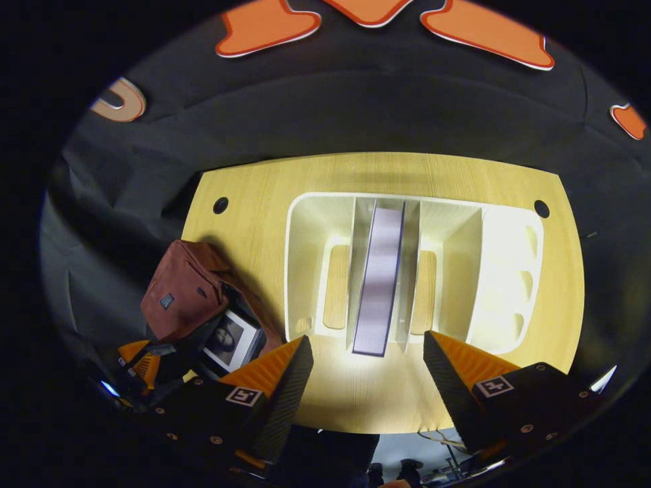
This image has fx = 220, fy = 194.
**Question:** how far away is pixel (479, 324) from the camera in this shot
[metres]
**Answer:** approx. 0.208 m

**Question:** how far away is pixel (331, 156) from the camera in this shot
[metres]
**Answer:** approx. 0.513 m

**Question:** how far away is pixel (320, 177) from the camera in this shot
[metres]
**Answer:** approx. 0.501 m

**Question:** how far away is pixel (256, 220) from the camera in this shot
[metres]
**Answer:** approx. 0.507 m

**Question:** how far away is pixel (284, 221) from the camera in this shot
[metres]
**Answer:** approx. 0.487 m

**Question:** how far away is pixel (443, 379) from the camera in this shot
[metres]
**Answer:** approx. 0.085 m

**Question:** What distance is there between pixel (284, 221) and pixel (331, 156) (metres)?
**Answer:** approx. 0.219 m

